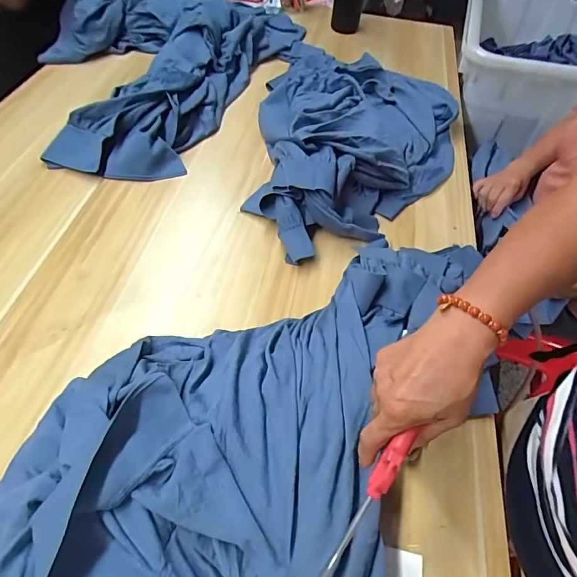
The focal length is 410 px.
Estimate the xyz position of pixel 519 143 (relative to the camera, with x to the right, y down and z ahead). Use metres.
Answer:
(0.639, -0.400, 1.136)

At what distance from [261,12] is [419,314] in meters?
0.895

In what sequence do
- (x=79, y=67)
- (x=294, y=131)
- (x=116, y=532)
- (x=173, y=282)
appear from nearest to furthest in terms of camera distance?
(x=116, y=532)
(x=173, y=282)
(x=294, y=131)
(x=79, y=67)

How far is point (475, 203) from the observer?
85.2 centimetres

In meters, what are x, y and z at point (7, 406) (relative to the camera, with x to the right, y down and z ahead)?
(-0.343, 0.145, 0.496)

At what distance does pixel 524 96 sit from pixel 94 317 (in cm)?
108.7

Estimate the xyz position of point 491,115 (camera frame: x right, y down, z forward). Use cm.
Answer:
(52.1, -44.4, 105.3)

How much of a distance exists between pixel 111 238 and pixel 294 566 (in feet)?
1.731

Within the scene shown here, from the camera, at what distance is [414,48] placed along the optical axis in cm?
127.8

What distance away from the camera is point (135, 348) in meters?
0.504

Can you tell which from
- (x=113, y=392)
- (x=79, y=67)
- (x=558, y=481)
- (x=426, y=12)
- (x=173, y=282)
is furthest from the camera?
(x=426, y=12)

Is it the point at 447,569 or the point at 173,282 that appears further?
the point at 173,282

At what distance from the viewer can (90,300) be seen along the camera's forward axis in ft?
1.937

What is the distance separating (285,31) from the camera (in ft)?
3.487

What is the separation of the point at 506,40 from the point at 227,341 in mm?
1790

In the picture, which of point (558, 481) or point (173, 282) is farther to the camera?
point (173, 282)

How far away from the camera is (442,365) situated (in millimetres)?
332

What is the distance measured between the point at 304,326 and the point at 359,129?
16.17 inches

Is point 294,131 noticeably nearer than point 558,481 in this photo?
No

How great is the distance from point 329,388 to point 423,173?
0.523 metres

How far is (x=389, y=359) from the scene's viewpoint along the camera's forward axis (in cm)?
36.4

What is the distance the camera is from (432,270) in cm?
63.6

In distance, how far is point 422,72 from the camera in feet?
4.286
